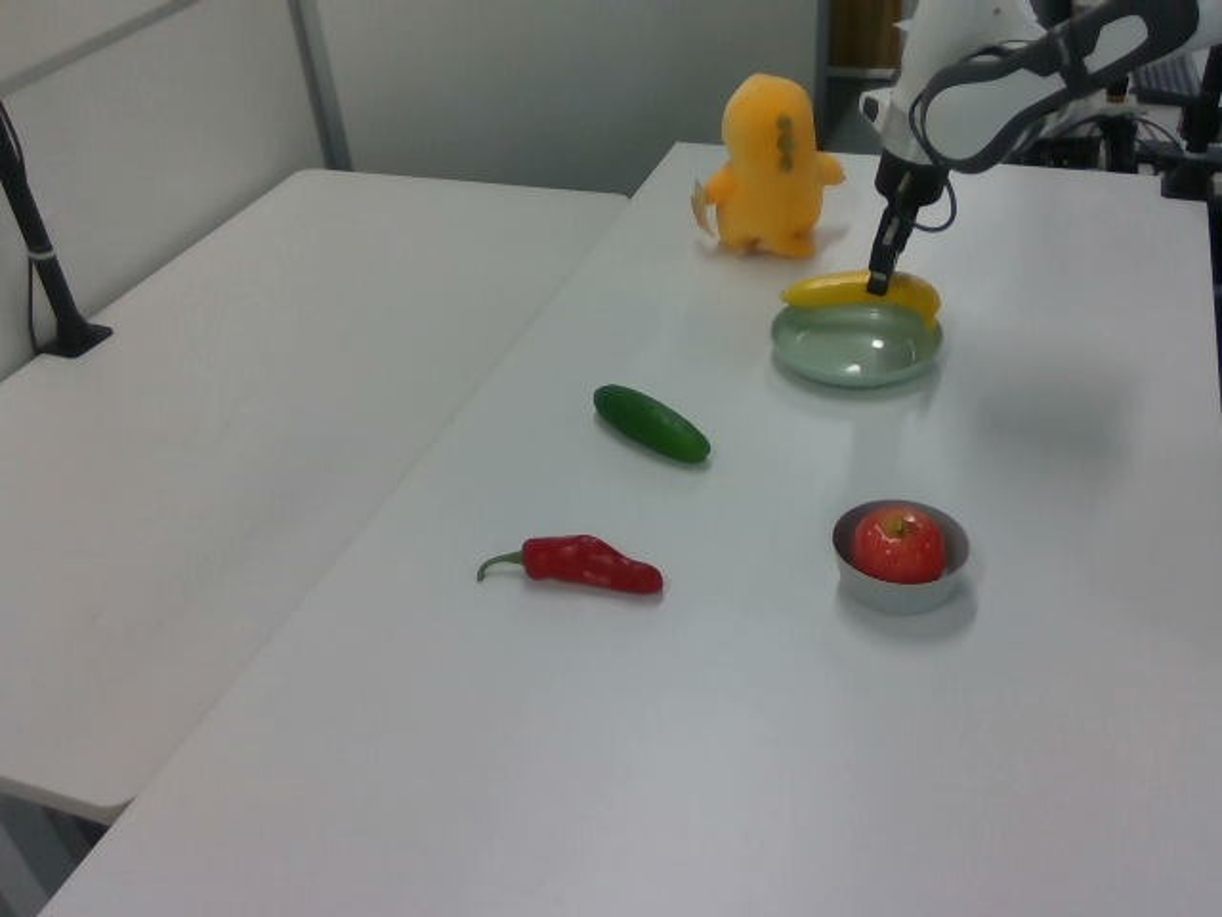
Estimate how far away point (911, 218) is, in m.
1.293
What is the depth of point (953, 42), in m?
1.131
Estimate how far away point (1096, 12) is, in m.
0.969
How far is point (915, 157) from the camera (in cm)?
121.9
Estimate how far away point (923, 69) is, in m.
1.160
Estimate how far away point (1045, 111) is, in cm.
102.5
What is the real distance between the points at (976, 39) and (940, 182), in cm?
16.6
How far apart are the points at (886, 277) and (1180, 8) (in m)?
0.465
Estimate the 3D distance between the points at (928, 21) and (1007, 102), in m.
0.153
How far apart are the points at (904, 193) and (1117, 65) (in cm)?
30.6
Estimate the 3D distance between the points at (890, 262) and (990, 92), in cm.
27.8
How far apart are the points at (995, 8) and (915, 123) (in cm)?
13.2
